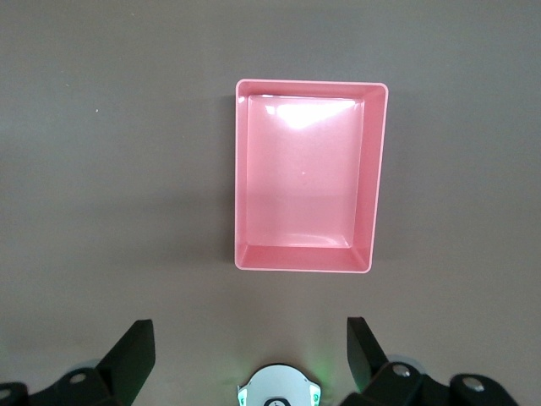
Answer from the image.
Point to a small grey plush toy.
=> The camera can't see the small grey plush toy from here.
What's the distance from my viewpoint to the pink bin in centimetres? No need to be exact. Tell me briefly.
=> From where the picture was taken, the pink bin is about 64 cm away.
